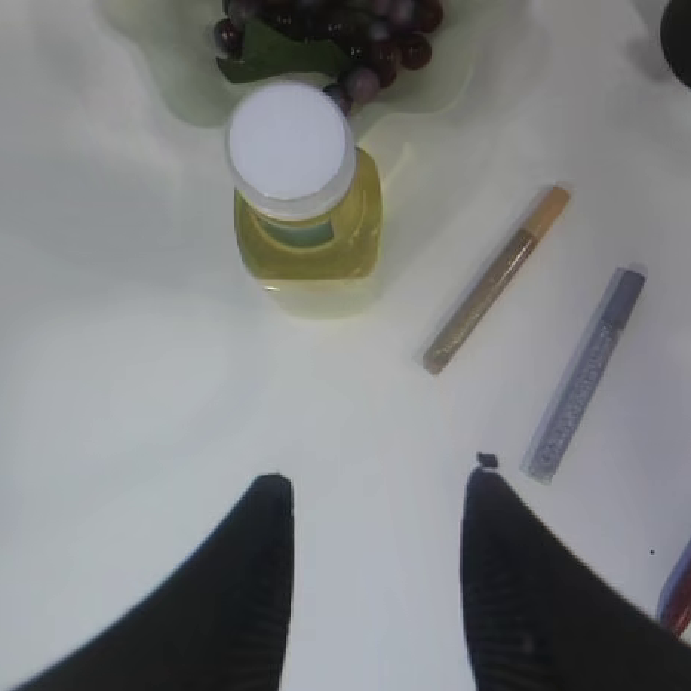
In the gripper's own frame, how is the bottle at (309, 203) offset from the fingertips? Left by 0.8 inches, then up by 1.1 inches, then forward by 5.0 inches
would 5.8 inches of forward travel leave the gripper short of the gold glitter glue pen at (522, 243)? Yes
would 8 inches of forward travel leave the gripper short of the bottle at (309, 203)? No
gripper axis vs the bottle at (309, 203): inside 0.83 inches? No
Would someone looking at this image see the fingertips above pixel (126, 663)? Yes
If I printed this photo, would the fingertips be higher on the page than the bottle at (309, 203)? No
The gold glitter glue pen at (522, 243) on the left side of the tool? No
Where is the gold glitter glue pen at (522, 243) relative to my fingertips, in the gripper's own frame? Right by 3.4 inches, then down by 1.2 inches, then forward by 12.1 inches
